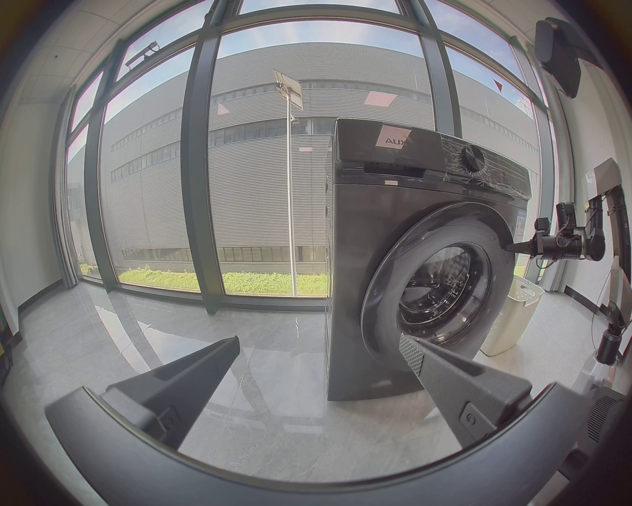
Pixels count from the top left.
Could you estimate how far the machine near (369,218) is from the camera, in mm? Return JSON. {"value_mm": 301}
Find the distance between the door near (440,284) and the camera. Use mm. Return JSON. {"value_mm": 366}
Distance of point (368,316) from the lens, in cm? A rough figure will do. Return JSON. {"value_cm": 32}
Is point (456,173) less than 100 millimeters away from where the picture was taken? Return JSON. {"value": false}
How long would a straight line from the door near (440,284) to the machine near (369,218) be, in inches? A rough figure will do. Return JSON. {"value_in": 10}
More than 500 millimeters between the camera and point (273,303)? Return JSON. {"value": true}
